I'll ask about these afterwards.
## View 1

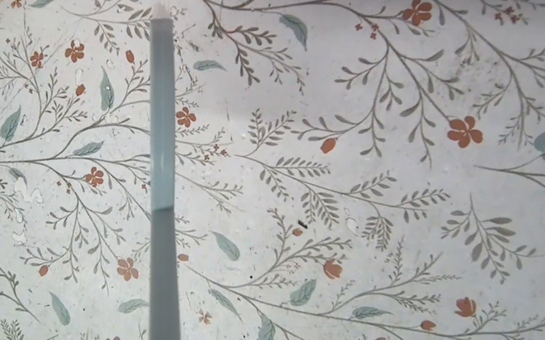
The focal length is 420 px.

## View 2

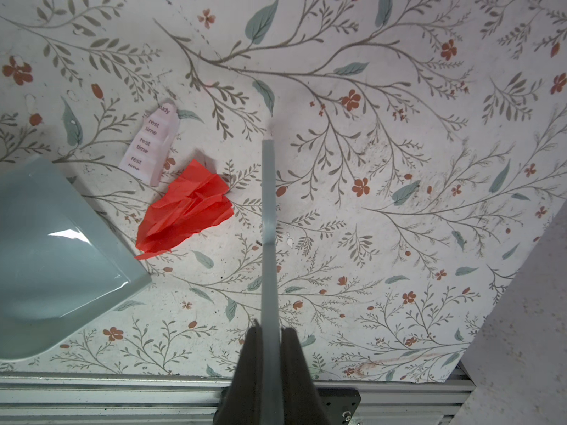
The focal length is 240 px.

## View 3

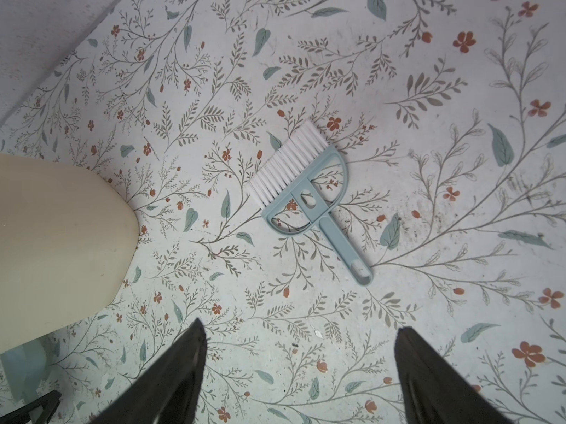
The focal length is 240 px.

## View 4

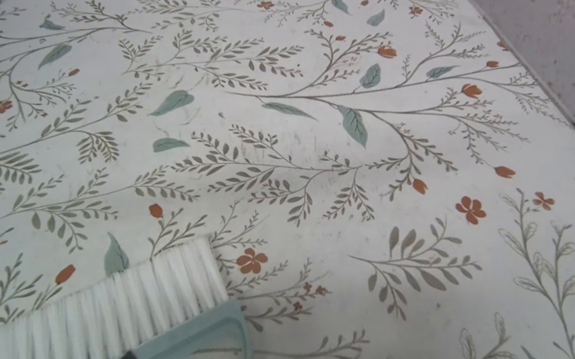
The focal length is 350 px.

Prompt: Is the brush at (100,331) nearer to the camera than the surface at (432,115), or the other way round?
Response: brush at (100,331)

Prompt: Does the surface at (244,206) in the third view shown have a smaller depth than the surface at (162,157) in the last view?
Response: nope

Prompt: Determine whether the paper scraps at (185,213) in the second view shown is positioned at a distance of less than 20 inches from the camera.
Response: yep

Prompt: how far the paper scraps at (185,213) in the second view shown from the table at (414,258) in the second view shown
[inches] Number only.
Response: 10.0

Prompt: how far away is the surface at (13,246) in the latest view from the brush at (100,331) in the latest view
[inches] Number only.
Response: 2.9

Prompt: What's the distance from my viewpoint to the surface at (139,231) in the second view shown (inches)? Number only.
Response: 8.0

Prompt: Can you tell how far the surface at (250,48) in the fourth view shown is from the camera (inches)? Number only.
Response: 11.7

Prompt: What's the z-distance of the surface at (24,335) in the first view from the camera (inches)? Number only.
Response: 13.1

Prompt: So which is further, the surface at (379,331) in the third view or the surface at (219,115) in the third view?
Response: surface at (219,115) in the third view

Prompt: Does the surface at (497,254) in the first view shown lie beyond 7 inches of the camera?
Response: yep

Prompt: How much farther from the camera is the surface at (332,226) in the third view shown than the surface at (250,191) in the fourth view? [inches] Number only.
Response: 1.3

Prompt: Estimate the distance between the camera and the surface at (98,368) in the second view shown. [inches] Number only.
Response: 10.1

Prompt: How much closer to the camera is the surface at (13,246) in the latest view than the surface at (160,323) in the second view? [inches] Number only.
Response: 2.1

